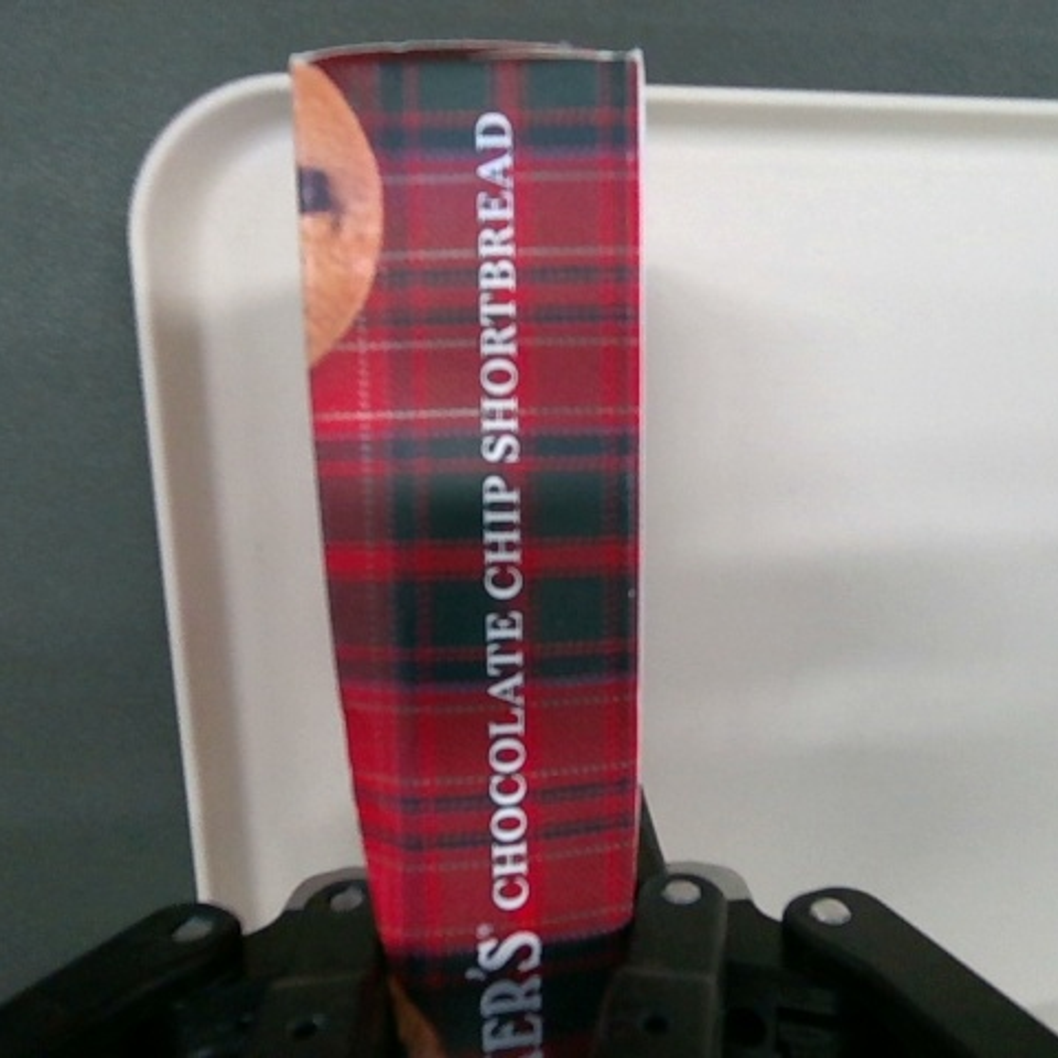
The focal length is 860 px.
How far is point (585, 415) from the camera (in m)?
0.093
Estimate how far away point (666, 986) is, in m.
0.090
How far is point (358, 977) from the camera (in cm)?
9.3
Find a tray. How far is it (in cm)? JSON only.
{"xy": [931, 554], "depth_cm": 23.2}
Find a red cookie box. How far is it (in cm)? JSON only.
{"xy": [479, 508], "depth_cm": 9.3}
